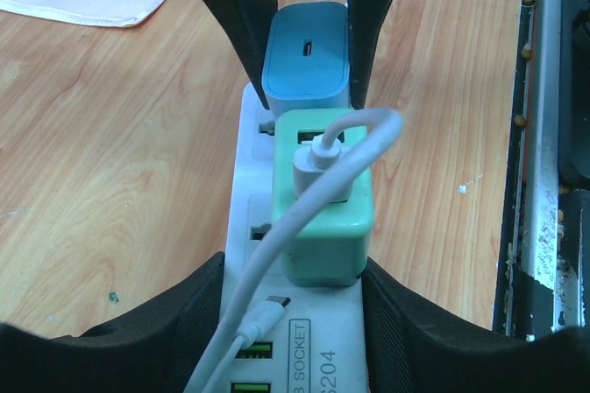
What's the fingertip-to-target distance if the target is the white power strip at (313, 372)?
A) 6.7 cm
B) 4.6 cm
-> B
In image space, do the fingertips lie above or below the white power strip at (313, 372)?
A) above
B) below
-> A
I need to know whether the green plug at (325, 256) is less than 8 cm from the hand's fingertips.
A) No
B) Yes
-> B
